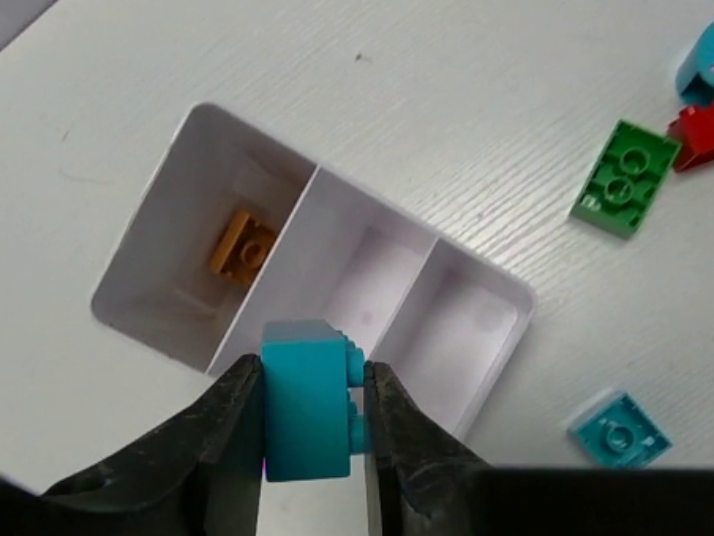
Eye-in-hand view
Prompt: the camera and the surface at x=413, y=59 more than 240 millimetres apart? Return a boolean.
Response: true

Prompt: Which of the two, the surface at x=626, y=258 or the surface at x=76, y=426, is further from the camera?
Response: Of the surface at x=626, y=258 and the surface at x=76, y=426, the one farther from the camera is the surface at x=76, y=426.

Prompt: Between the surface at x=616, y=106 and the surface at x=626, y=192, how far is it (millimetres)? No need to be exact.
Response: The distance separating the surface at x=626, y=192 and the surface at x=616, y=106 is roughly 51 millimetres.

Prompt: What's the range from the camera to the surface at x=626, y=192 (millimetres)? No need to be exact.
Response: From where the picture was taken, the surface at x=626, y=192 is about 314 millimetres away.

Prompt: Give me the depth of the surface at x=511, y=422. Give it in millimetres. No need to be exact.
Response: The surface at x=511, y=422 appears at a camera distance of 322 millimetres.

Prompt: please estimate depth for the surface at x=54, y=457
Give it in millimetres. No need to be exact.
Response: In this image, the depth of the surface at x=54, y=457 is roughly 372 millimetres.

